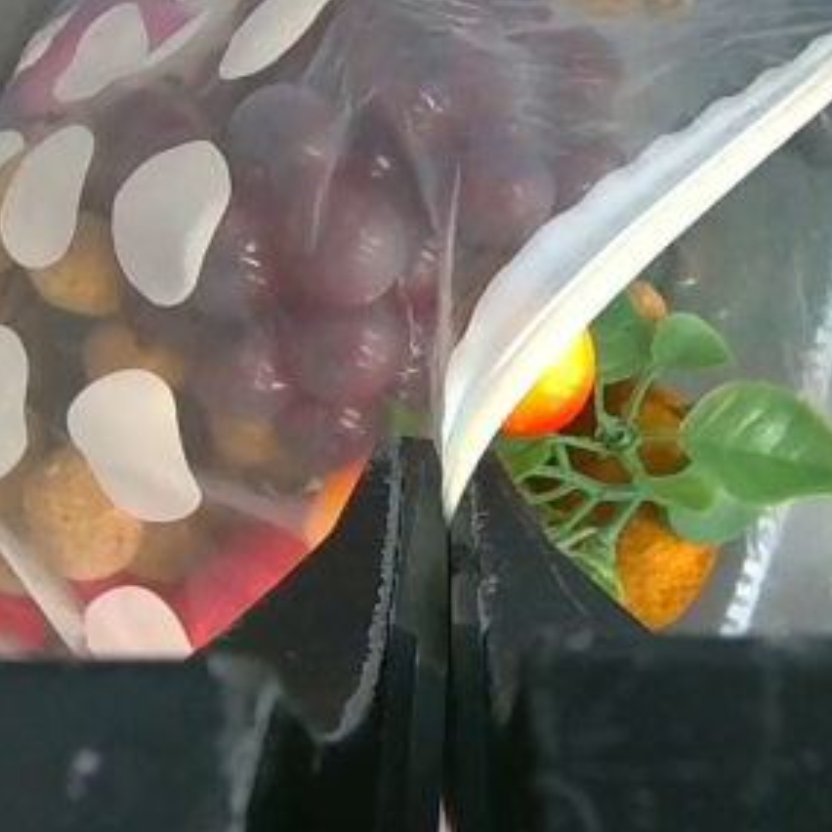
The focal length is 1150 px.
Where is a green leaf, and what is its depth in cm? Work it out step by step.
Location: (754, 437)
Edge pixels: (709, 394), (819, 494)
Apparent span = sqrt((819 - 709)^2 + (494 - 394)^2) = 149 px
True span ≈ 2.9 cm
Depth = focal length * true span / apparent span = 1150 * 2.9 / 149 = 22.4 cm
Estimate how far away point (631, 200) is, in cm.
13.9
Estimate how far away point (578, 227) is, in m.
0.138
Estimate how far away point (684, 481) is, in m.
0.216
